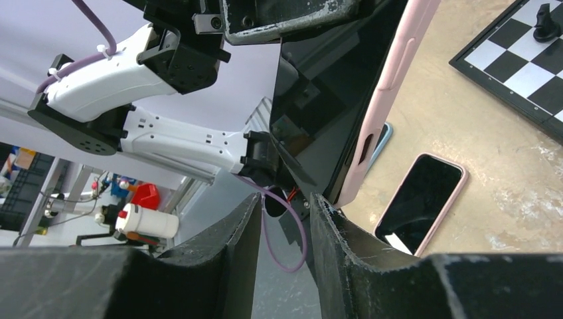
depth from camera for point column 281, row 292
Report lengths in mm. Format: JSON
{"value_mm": 538}
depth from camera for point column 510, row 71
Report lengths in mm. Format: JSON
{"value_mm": 364}
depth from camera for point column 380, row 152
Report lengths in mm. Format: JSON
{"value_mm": 491}
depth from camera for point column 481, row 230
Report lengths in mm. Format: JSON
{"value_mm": 350}
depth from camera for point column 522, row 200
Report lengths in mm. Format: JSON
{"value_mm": 330}
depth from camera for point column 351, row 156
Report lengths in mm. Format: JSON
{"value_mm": 123}
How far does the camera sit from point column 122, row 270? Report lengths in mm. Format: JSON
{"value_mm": 33}
